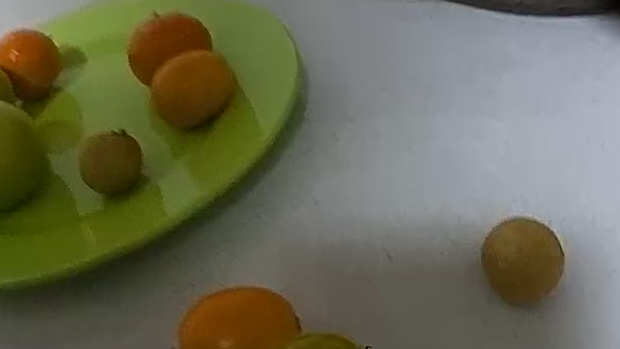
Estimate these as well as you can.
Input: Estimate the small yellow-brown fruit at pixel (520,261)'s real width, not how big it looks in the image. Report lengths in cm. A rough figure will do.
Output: About 3 cm across.
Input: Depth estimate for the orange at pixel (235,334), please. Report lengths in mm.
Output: The camera is 160 mm from the orange at pixel (235,334).
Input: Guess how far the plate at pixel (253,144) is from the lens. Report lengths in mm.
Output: 227 mm or so.
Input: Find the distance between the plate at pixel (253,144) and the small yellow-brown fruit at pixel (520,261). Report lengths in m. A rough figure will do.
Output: That's roughly 0.11 m.
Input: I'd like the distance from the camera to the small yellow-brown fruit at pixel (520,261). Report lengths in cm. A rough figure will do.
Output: Depth: 17 cm.
